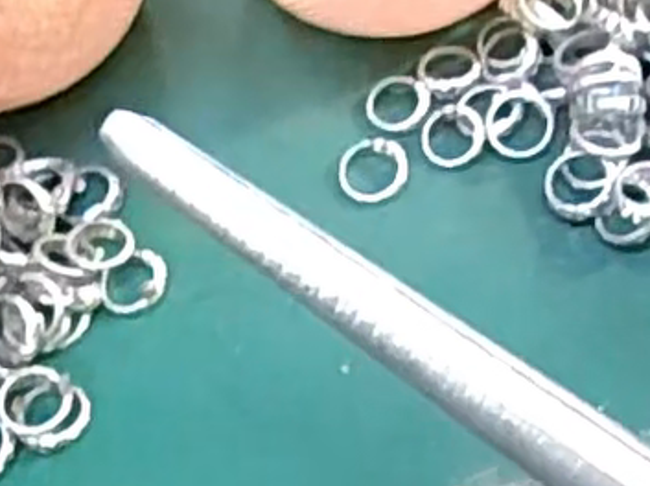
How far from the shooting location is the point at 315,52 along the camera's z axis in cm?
41.9

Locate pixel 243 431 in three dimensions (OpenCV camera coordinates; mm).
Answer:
(-23, 55, 343)

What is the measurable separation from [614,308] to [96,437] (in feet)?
0.52

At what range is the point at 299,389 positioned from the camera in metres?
0.35

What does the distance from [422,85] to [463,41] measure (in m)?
0.03

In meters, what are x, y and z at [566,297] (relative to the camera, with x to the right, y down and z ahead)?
(0.073, 0.016, 0.354)

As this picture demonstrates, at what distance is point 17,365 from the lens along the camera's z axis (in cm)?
35.0

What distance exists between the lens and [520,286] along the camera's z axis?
357 mm

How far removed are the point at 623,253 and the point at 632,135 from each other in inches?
1.54

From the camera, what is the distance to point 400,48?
412 mm

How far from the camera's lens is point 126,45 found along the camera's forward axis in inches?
16.92

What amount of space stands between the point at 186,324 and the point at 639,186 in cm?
14.5

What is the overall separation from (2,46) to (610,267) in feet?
0.65

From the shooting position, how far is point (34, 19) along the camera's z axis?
365mm

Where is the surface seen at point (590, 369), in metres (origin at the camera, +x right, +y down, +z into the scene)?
(0.077, 0.037, 0.342)

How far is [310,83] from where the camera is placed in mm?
413

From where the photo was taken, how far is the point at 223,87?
1.365 feet
